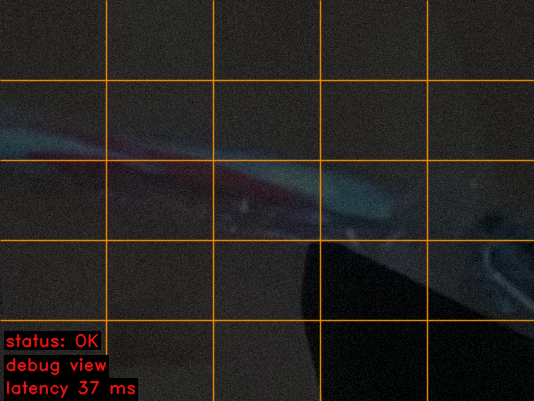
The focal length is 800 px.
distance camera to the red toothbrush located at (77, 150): 7.5 inches.
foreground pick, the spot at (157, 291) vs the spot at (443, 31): The spot at (157, 291).
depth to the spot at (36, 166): 7.6 inches.
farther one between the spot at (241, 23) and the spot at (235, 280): The spot at (241, 23).
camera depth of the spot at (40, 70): 8.3 inches.
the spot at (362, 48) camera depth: 8.7 inches.
